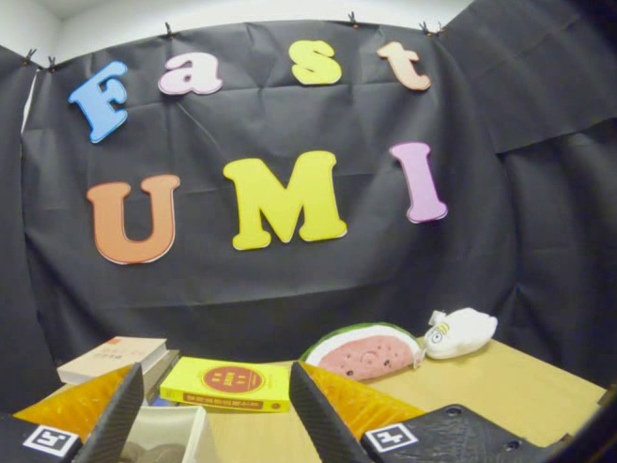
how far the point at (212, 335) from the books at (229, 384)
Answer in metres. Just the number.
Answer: 0.345
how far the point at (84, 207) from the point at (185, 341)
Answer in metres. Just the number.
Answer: 0.632
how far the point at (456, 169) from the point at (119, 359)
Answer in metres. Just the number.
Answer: 1.241
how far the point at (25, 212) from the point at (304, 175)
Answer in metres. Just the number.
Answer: 0.996
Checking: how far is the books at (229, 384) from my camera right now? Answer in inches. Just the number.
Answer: 20.9
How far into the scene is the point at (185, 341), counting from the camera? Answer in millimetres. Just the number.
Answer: 831
